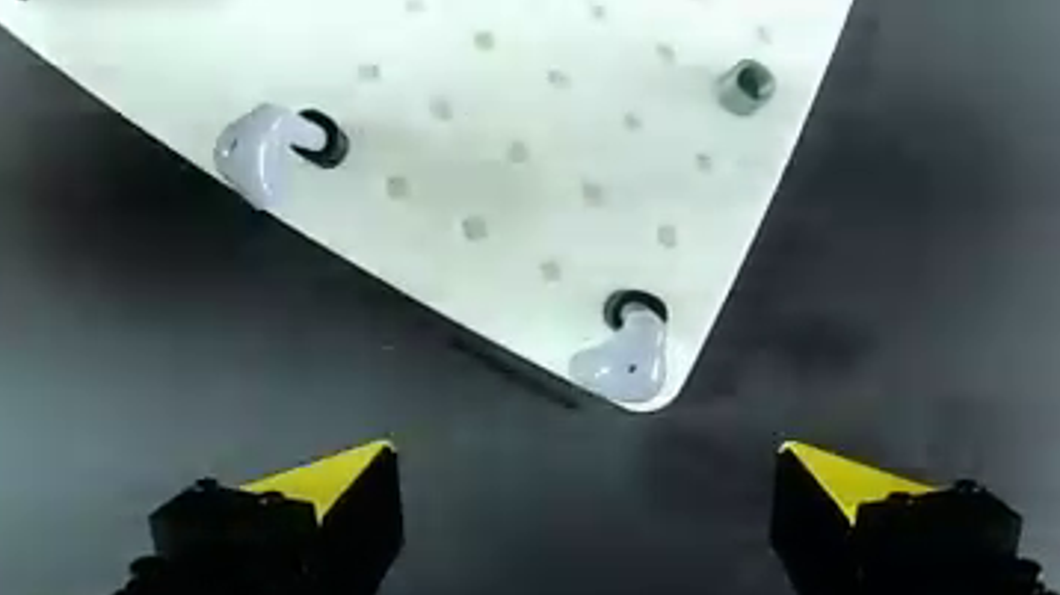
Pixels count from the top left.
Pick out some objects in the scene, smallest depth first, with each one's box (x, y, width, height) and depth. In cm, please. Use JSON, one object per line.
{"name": "gray plastic hook", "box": [213, 104, 133, 106], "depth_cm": 9.9}
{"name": "gray plastic hook", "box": [568, 296, 98, 110], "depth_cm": 11.0}
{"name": "gray cylindrical peg", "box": [717, 59, 59, 56], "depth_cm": 14.7}

